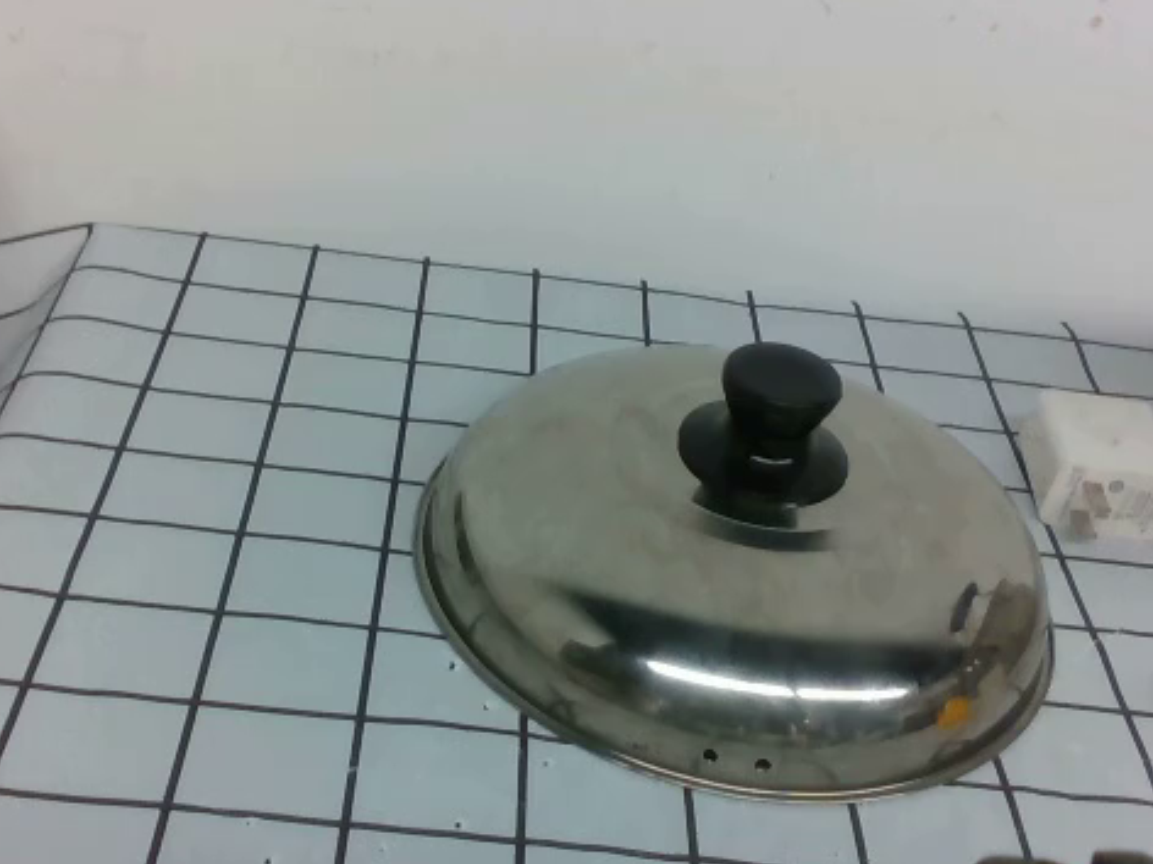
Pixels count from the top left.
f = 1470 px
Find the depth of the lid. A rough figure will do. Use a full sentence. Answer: The distance between the lens and the lid is 45 cm.
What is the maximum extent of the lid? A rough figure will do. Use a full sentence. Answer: The actual length of the lid is close to 21 cm.
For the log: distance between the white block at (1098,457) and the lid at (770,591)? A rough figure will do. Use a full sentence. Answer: From the white block at (1098,457) to the lid at (770,591) it is 20 cm.
